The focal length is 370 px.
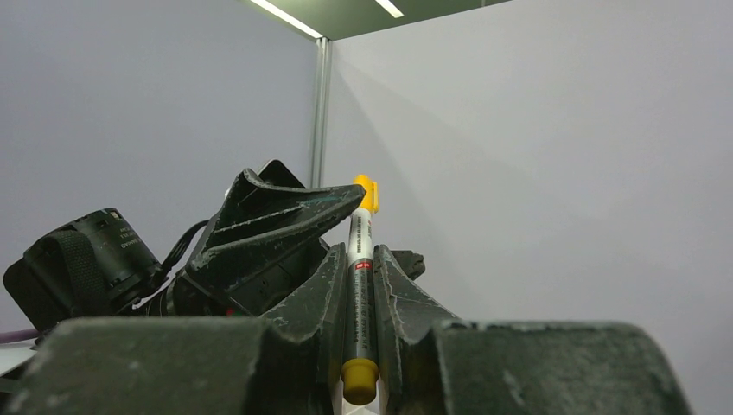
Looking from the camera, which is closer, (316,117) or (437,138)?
(437,138)

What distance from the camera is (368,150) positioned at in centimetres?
90.7

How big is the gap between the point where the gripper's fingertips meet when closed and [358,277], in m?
0.030

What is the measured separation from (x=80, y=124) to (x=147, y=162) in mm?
114

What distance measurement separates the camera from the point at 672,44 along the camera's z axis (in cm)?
57.1

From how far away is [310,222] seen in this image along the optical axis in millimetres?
166

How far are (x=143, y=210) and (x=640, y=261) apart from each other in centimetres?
85.4

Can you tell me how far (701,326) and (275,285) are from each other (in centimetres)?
66.9

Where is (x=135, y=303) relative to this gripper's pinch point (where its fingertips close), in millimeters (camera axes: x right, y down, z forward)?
(-143, 43, 84)

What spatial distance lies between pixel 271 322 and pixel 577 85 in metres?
0.754

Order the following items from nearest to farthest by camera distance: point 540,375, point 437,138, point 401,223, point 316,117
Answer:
point 540,375 < point 437,138 < point 401,223 < point 316,117

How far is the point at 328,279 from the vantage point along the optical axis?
0.338 feet

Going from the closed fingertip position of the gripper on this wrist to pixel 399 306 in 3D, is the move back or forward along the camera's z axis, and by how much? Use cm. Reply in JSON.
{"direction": "back", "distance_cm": 6.5}

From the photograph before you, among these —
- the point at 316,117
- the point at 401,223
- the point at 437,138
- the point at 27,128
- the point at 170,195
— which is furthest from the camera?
the point at 316,117

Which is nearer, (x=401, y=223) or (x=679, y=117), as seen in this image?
(x=679, y=117)

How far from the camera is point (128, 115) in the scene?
2.111 feet

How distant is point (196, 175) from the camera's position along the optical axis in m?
0.748

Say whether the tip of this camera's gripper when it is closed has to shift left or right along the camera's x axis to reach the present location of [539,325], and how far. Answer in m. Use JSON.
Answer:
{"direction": "right", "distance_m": 0.018}

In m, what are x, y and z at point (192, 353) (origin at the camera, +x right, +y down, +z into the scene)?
(-0.015, 0.013, 0.032)

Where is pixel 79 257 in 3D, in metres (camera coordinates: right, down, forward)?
(-0.168, 0.028, 0.218)

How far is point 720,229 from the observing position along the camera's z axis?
542 millimetres

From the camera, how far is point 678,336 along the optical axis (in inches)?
22.60

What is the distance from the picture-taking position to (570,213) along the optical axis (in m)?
0.656

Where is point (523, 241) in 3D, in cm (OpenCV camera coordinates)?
(30.0, 6.2, 70.2)

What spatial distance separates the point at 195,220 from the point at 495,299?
62.1 centimetres

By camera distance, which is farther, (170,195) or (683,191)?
(170,195)

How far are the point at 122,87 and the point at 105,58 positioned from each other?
0.049m
